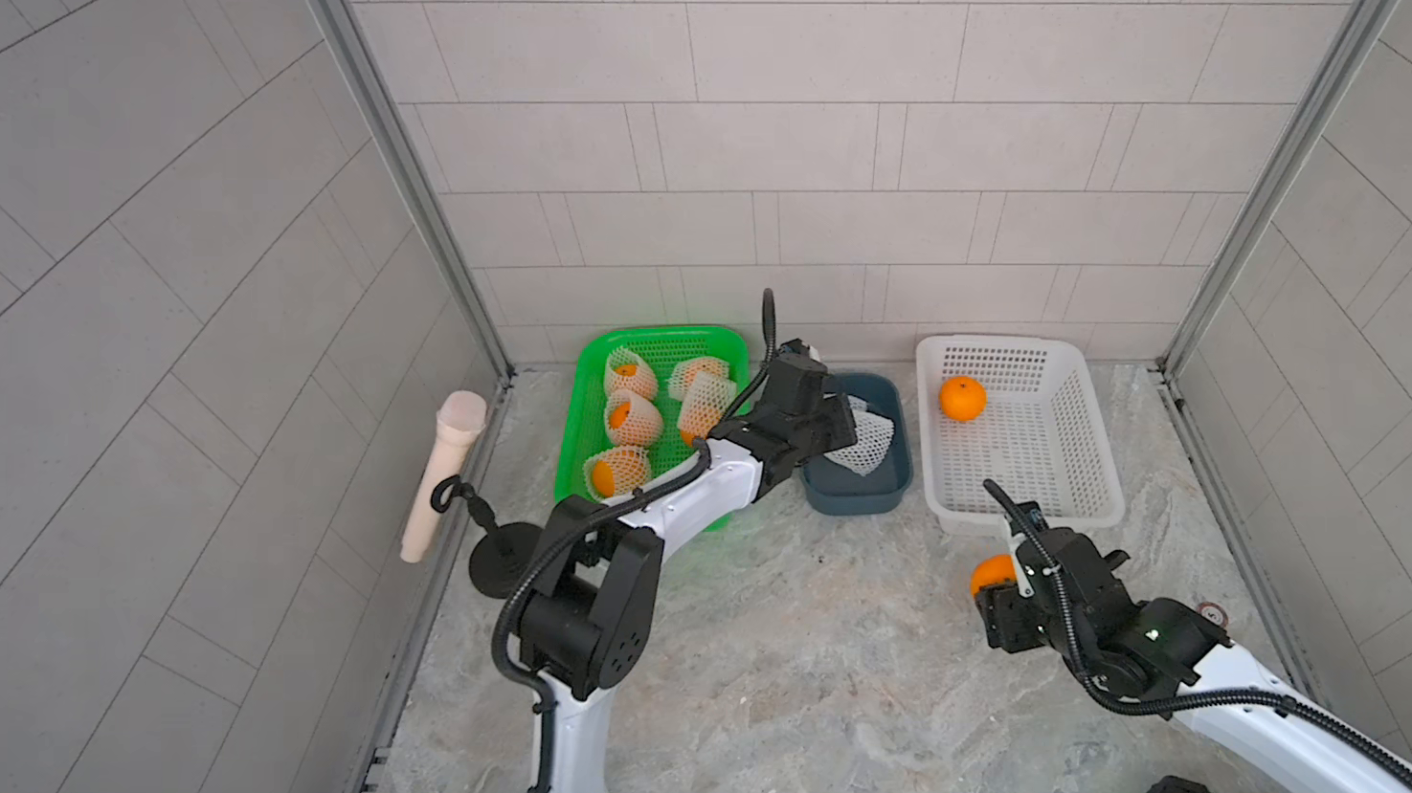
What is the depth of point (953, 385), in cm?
112.9
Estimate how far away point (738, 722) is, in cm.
84.4
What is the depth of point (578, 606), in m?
0.53
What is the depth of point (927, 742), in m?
0.83
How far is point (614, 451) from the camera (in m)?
1.01
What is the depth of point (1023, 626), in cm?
71.7
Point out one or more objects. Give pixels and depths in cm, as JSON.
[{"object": "orange front right", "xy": [962, 398], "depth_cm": 112.2}, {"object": "beige microphone", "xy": [460, 414], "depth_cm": 76.3}]
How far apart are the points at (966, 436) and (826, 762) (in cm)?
53.3
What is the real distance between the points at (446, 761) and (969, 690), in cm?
62.0
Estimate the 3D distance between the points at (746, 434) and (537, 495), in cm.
47.8
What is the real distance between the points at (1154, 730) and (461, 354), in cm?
113.3
